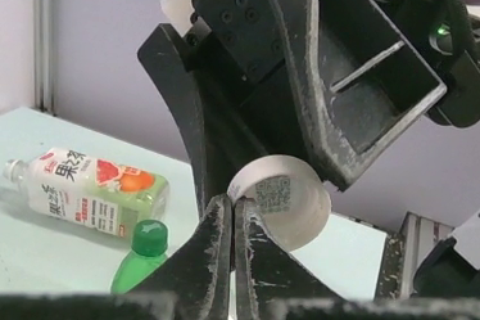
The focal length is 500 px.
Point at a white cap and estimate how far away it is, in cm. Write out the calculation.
Location: (291, 197)
Opposite edges: (250, 163), (321, 230)
Apparent span = sqrt((321 - 250)**2 + (230 - 163)**2) = 98 px
Actual span ~ 3.0 cm
Depth = focal length * actual span / apparent span = 500 * 3.0 / 98 = 15.3 cm
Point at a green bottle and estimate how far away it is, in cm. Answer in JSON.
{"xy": [149, 244], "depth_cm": 43.0}
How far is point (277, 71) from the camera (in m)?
0.21
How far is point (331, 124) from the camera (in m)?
0.14
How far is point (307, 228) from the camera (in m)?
0.15
